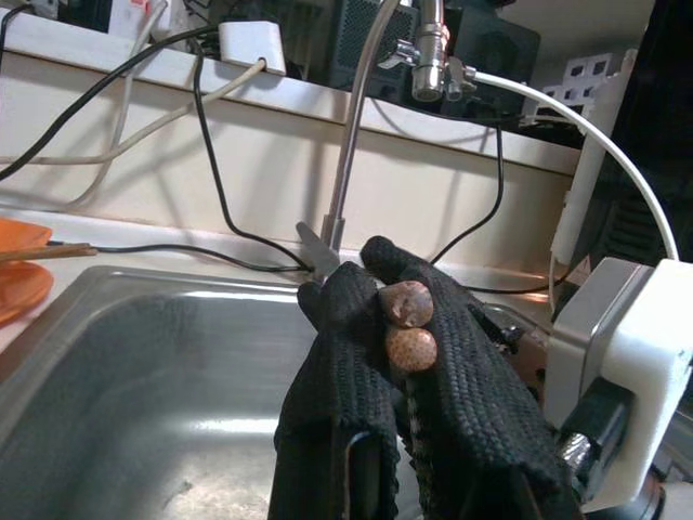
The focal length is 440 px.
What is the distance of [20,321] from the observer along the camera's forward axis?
34.0 cm

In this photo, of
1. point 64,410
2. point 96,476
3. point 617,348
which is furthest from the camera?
point 96,476

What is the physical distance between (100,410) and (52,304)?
0.099m

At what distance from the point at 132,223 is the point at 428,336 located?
553 millimetres

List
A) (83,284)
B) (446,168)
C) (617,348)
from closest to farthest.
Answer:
(617,348)
(83,284)
(446,168)

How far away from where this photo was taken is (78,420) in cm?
32.3

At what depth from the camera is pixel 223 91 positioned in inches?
18.01

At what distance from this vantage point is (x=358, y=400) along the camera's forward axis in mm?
61

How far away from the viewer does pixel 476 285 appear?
0.656 metres

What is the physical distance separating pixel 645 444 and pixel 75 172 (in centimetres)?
58.4

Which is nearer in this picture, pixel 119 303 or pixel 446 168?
pixel 119 303

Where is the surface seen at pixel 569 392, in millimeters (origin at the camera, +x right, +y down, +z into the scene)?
(59, 36, 117)

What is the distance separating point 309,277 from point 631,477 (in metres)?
0.472

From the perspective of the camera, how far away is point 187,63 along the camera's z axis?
0.483 metres

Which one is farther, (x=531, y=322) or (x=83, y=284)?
(x=531, y=322)

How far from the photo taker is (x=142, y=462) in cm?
42.0

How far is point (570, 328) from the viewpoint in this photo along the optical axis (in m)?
0.112

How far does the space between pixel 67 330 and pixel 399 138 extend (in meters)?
0.432

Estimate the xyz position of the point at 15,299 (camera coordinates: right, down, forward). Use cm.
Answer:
(-25.4, 2.9, 32.7)

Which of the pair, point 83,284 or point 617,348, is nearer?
point 617,348

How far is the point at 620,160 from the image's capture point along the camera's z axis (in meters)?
0.361

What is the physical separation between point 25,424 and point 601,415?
294 mm

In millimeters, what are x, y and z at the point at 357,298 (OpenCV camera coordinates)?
(1, 7, 81)
